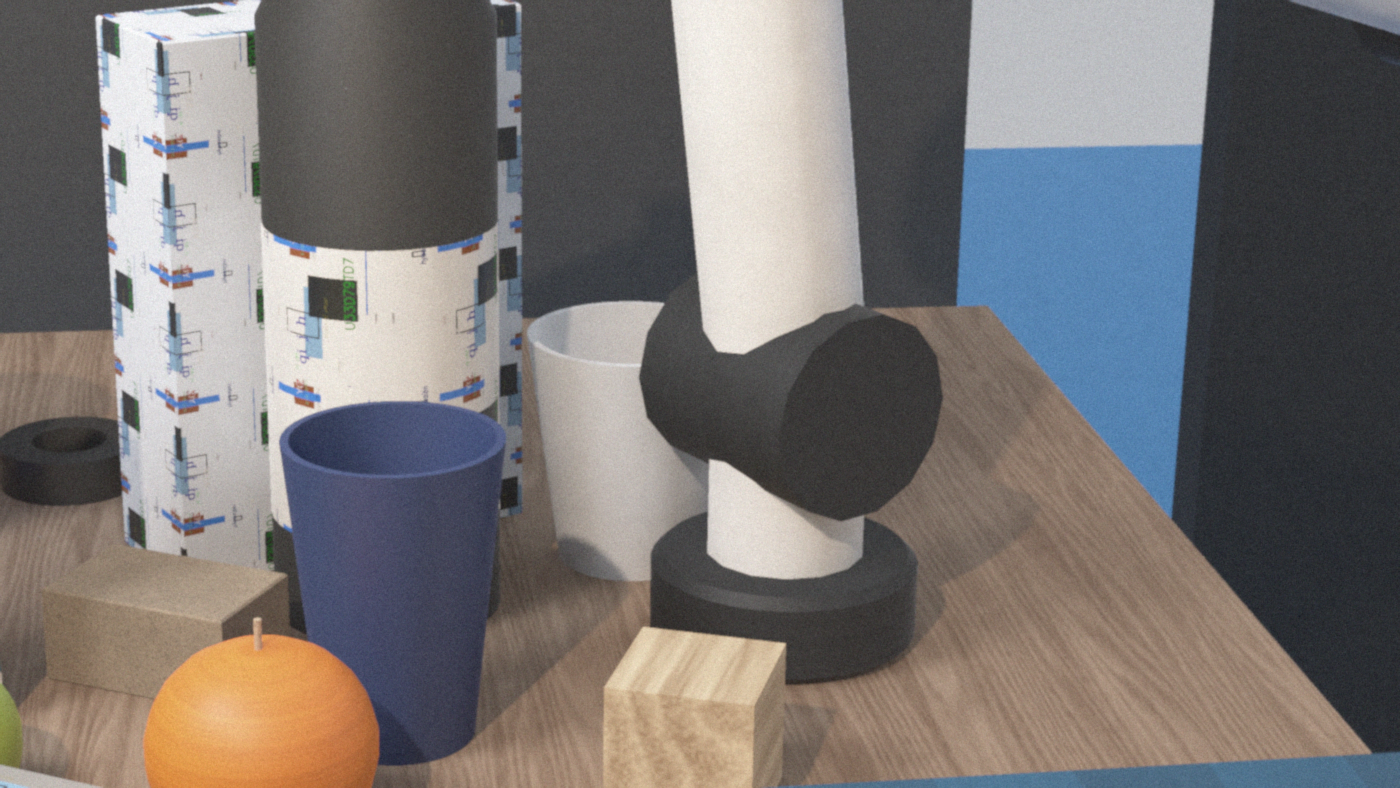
(1) I'm trying to figure out if the spot at pixel (1135,536) or the block seen at (695,713) is closer to the camera. Which? Answer in JSON.
Solution: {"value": "block seen at (695,713)"}
(2) Let me know the depth of the box seen at (152,616). [cm] Answer in JSON.
Solution: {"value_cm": 95.1}
(3) What's the depth to the spot at pixel (983,407), in cm? Answer in JSON.
Solution: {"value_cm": 128.1}
(4) which one is more distant the spot at pixel (540,246) or the cup seen at (607,441)
Answer in JSON.
Solution: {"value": "spot at pixel (540,246)"}
(5) Estimate the distance from the camera to the spot at pixel (1264,155). [cm] Answer in JSON.
Solution: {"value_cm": 240.5}
(6) How far away does the spot at pixel (686,357) sit from the point where this was shot, in cm? Answer in JSON.
Solution: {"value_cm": 98.4}
